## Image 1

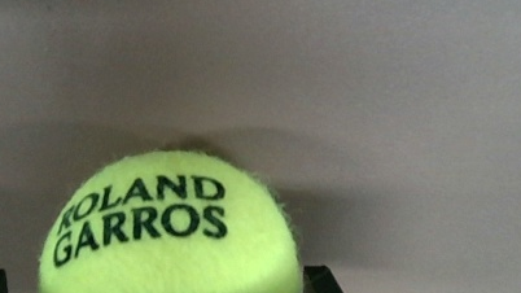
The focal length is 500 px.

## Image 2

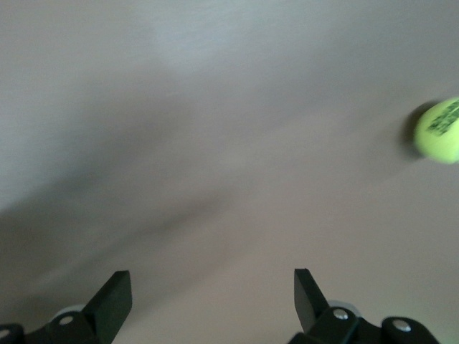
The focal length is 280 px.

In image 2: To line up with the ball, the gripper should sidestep right.
